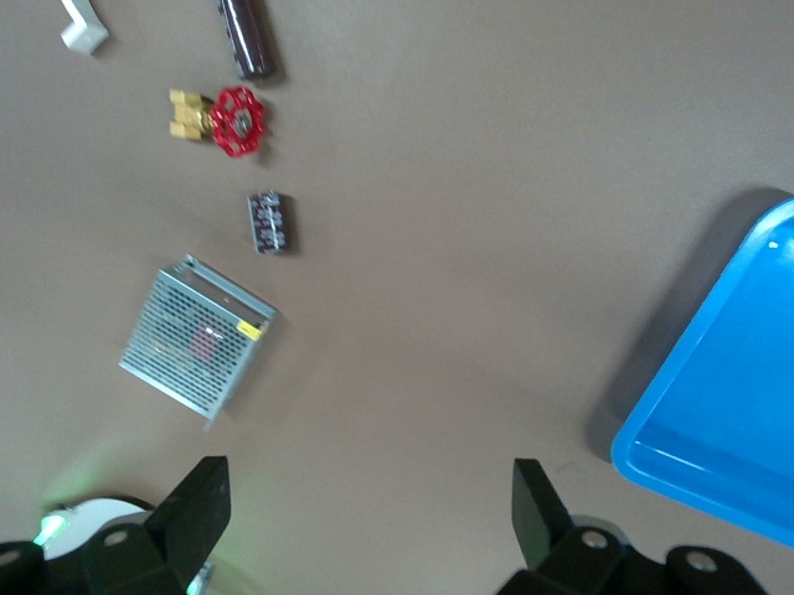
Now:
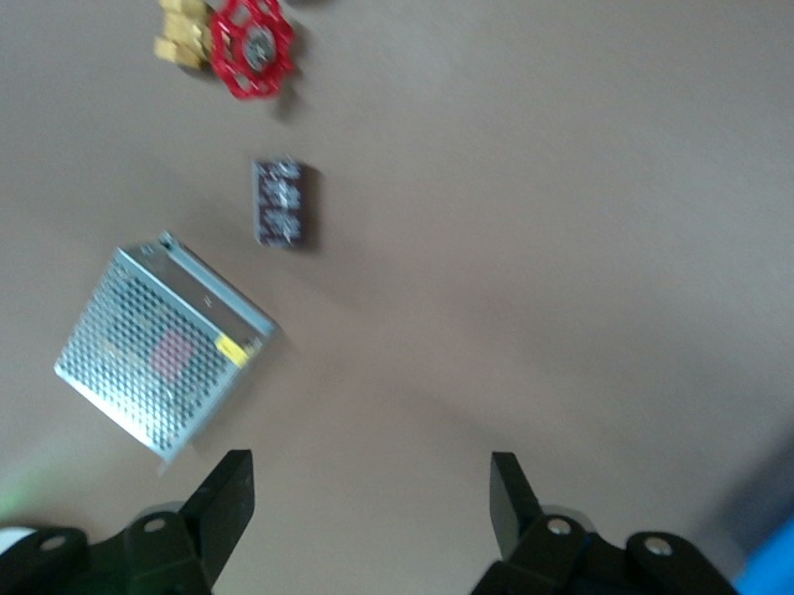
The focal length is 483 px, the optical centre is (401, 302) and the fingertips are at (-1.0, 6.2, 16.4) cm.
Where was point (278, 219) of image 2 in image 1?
[269, 235]
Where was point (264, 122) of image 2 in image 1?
[251, 169]
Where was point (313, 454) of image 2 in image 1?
[315, 403]
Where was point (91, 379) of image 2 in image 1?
[148, 367]
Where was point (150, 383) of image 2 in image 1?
[191, 363]
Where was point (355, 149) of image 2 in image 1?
[316, 180]
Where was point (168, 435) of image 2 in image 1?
[209, 399]
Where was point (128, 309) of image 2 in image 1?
[171, 311]
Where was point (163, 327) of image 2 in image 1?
[197, 321]
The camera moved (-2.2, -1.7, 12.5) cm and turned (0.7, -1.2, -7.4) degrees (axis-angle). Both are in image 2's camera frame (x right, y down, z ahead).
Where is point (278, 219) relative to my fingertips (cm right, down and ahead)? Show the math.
Match in image 1: (269, 235)
Lens distortion: small, but there's too little parallax to triangulate reliably
Depth ≈ 26.9 cm
Right of the camera = (x − centre x) × depth ÷ focal length = (278 − 401) × 26.9 ÷ 483 = -6.9 cm
Down from the camera = (y − centre y) × depth ÷ focal length = (219 − 302) × 26.9 ÷ 483 = -4.6 cm
Offset = (right, down, depth) − fingertips = (-6.9, -4.6, 26.9) − (-1.0, 6.2, 16.4) = (-5.9, -10.8, 10.5) cm
If I closed now, would that point be between the fingertips? no
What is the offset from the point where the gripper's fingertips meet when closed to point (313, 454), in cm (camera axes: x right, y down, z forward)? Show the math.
Match in image 1: (315, 403)
Lens distortion: small
Corrected for the turn = (315, 403) rotated by (-0.7, 1.2, 7.4) degrees = (313, 397)
Shift in y = 397 − 454 = -57 px
Pixels from centre = 397 − 302 = 95 px
Depth = (focal length × move down − pixels from centre × move ahead) ÷ shift = (483 × (-1.7) − 95 × 12.5) ÷ (-57) = (-821.1 − 1187.5) ÷ (-57) = -2008.6 ÷ (-57) = 35.2 cm
Right of the camera = (x − centre x) × depth ÷ focal length = (313 − 401) × 35.2 ÷ 483 = -6.4 cm
Down from the camera = (y − centre y) × depth ÷ focal length = (454 − 302) × 35.2 ÷ 483 = 11.1 cm
Offset = (right, down, depth) − fingertips = (-6.4, 11.1, 35.2) − (-1.0, 6.2, 16.4) = (-5.4, 4.9, 18.8) cm
If I closed now, would that point be between the fingertips? no
